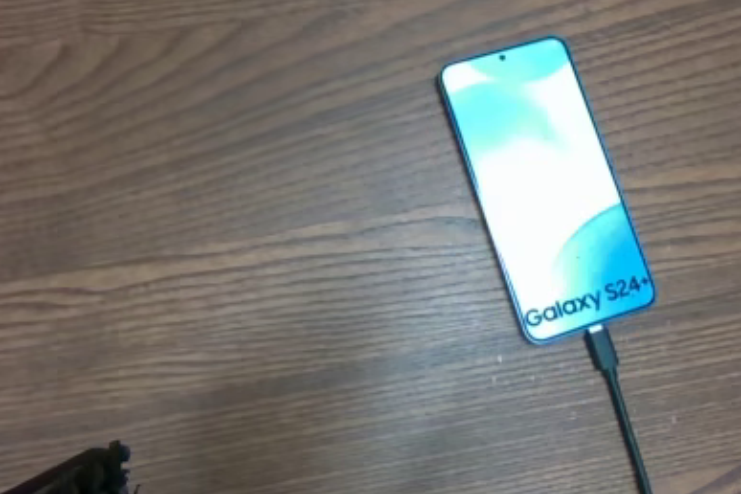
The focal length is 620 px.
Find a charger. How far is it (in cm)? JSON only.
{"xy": [625, 427], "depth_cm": 32.2}
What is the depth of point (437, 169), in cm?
33.5
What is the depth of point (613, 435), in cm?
32.4
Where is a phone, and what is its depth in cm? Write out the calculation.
Position in the image: (548, 188)
Edge pixels: (499, 51), (594, 325)
Span in the image = √((594 − 499)² + (325 − 51)²) = 290 px
Actual span ≈ 15.5 cm
Depth = focal length × actual span ÷ span in the image = 620 × 15.5 ÷ 290 = 33.1 cm
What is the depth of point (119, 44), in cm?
32.9
